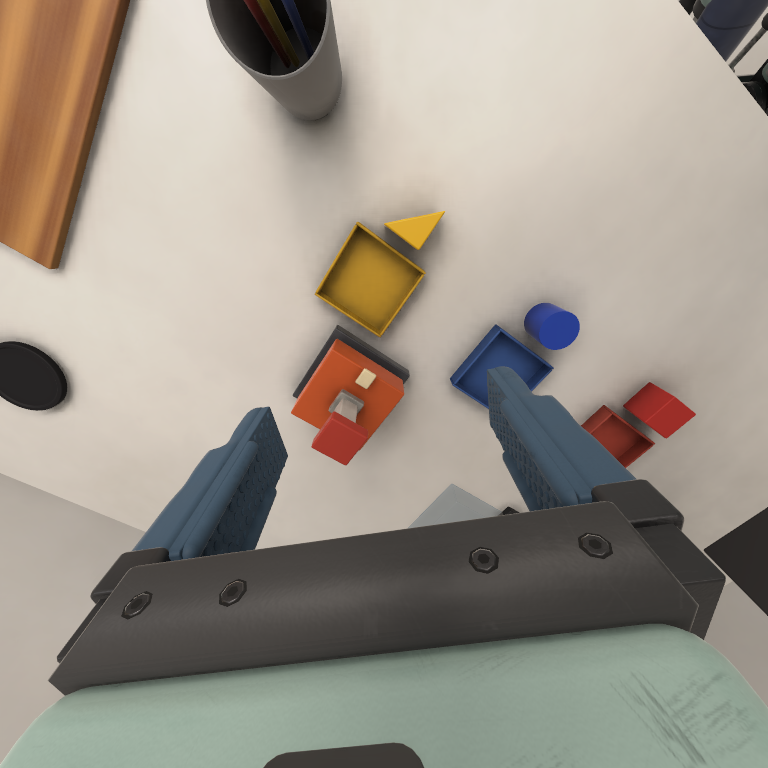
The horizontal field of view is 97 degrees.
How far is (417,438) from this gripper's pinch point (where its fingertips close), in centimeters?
34.5

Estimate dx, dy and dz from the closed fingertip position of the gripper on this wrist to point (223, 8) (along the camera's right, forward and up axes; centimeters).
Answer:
(-10.5, 7.1, 26.2)

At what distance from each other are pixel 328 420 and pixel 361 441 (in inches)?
1.44

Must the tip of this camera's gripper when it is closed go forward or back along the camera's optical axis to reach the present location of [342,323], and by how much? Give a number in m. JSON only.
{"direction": "forward", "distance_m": 0.263}

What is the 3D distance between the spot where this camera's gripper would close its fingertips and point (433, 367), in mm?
298

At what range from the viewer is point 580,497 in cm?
7.6

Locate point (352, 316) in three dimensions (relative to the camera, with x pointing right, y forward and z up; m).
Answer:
(-0.036, 0.393, 0.078)

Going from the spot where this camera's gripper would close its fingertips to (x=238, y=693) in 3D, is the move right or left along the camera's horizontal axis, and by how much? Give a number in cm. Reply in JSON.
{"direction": "left", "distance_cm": 1.8}

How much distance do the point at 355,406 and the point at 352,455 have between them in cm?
6.6

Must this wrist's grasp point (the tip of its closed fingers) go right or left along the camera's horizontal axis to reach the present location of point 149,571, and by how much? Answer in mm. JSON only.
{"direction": "left", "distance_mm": 45}

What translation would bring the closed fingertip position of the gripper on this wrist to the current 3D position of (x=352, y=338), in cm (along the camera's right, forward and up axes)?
(-3.7, 25.4, 6.9)

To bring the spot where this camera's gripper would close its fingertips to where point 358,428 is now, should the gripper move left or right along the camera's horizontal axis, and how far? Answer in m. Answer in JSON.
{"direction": "left", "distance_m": 0.023}

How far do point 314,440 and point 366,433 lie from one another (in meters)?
0.050

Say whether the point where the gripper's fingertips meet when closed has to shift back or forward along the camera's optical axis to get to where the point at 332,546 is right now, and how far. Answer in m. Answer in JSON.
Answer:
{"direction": "back", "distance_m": 0.089}

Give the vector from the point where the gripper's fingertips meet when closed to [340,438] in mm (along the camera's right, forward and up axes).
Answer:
(-40, 164, -37)

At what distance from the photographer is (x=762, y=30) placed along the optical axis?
58.5 cm

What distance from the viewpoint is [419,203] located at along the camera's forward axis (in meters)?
0.361

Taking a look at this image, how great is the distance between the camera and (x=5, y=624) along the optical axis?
63.4 centimetres

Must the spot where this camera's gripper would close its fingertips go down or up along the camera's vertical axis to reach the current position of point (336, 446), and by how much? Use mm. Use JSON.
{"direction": "down", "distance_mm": 45}

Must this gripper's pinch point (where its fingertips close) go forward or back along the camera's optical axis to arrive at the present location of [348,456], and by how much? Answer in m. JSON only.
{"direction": "forward", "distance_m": 0.173}
